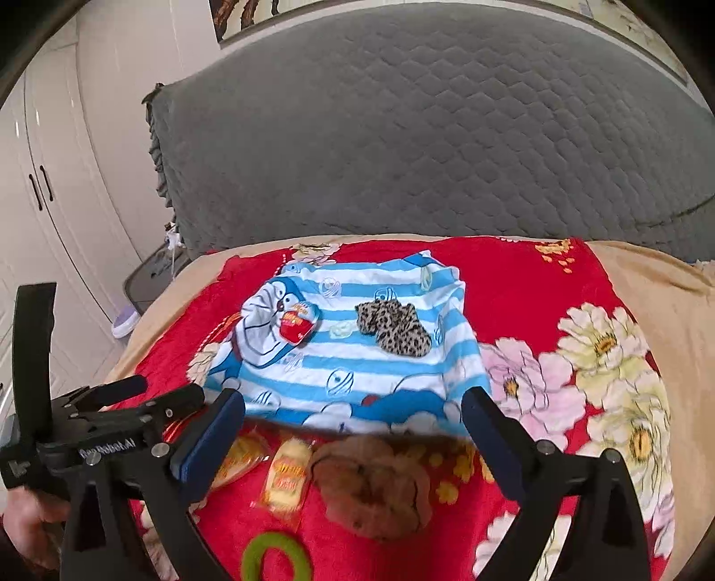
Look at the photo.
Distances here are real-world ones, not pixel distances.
The direct distance between the point at x=137, y=241 and the point at x=302, y=381 works out to 61 inches.
Seen from the camera, of the point at x=334, y=385 and the point at x=408, y=451 the further one is the point at x=334, y=385.
In this image, the depth of the point at x=311, y=396 is roughly 13 inches.
The point at x=302, y=381 sits 14 inches from the camera.
